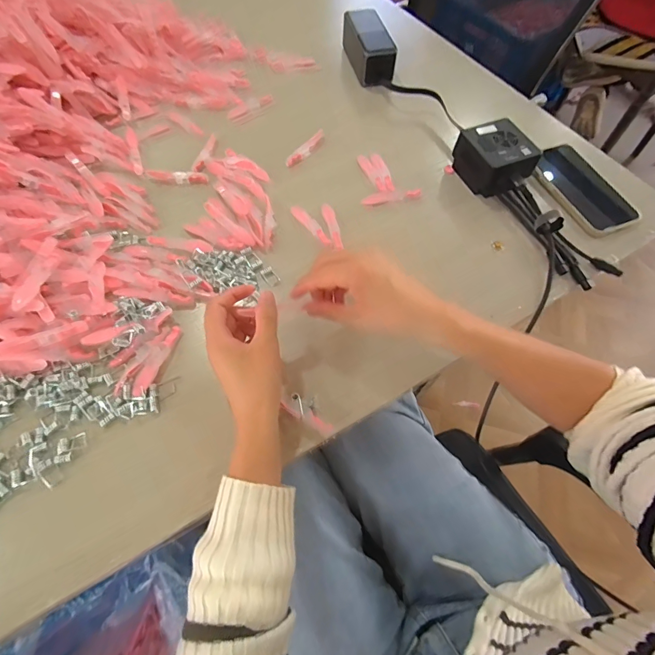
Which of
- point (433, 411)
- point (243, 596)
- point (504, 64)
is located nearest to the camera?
point (243, 596)

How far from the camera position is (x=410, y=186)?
48.6 cm

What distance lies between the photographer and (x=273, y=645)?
0.833ft

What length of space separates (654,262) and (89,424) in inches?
68.62

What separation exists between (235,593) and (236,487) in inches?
2.58

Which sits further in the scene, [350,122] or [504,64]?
[504,64]

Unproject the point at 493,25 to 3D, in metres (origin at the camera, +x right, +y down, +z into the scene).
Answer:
(0.587, -1.068, 1.340)

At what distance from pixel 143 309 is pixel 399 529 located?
0.362m

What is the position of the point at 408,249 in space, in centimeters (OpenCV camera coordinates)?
(11.0, -10.7, 51.6)

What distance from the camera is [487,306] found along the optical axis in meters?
0.473

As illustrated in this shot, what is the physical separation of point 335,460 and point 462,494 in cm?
14.6

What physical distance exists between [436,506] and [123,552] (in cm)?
29.8

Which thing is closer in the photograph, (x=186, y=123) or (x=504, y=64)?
(x=186, y=123)

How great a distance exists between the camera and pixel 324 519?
1.251 feet

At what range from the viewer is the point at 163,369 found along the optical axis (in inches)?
14.55

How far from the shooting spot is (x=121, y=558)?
0.978 ft

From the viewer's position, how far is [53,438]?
1.100 ft

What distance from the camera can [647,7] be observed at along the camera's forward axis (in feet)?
3.473

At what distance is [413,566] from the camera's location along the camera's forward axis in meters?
0.431

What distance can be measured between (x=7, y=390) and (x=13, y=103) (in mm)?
350

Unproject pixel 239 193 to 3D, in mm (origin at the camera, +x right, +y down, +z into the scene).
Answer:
(-111, -168, 473)

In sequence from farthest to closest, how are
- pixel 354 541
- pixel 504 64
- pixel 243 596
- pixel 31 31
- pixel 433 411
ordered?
pixel 504 64 > pixel 433 411 > pixel 31 31 > pixel 354 541 > pixel 243 596

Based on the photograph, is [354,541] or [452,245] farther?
[452,245]
